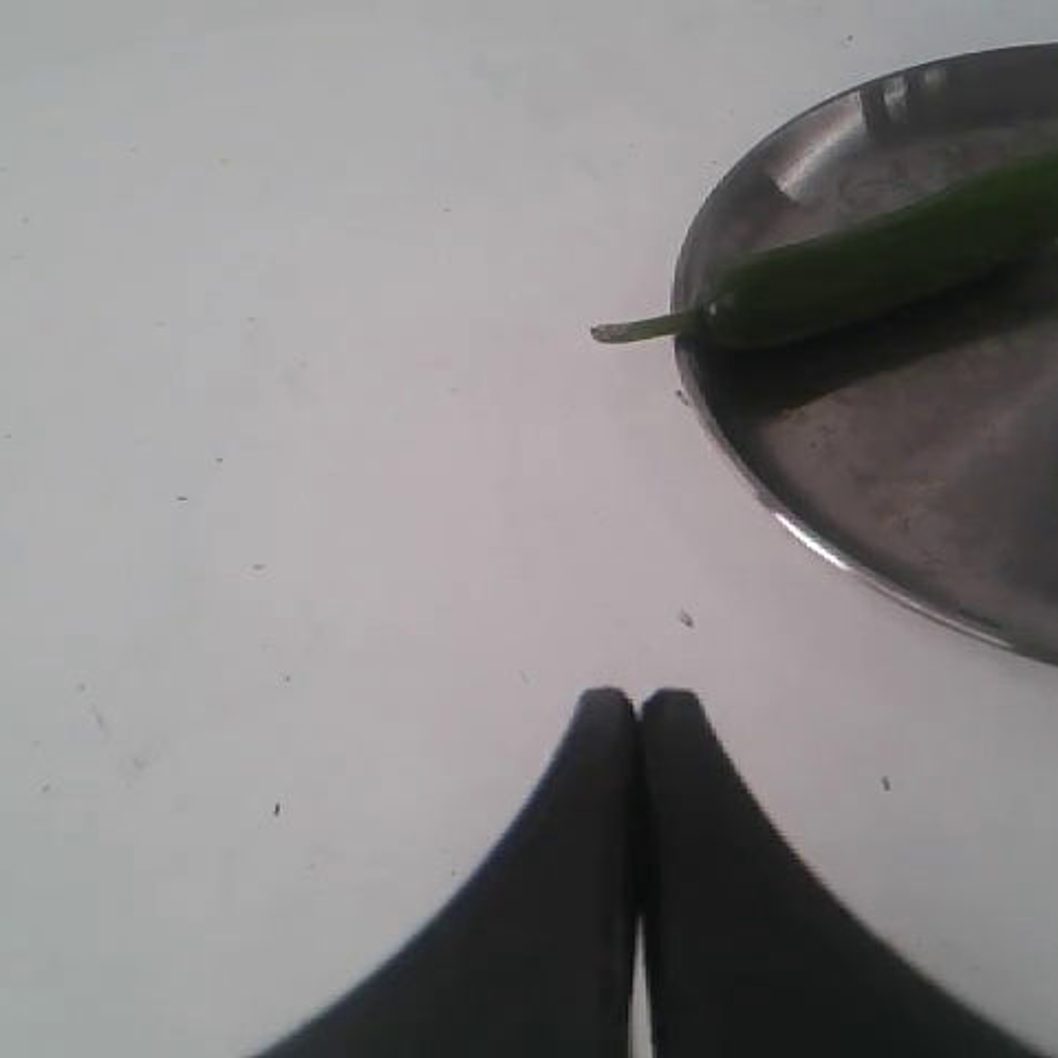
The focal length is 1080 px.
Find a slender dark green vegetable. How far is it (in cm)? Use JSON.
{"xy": [893, 252], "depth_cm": 28.7}
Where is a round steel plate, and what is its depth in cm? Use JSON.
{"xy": [805, 532], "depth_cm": 25.9}
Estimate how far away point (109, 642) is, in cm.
26.0
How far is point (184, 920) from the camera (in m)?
0.211
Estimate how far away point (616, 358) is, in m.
0.313
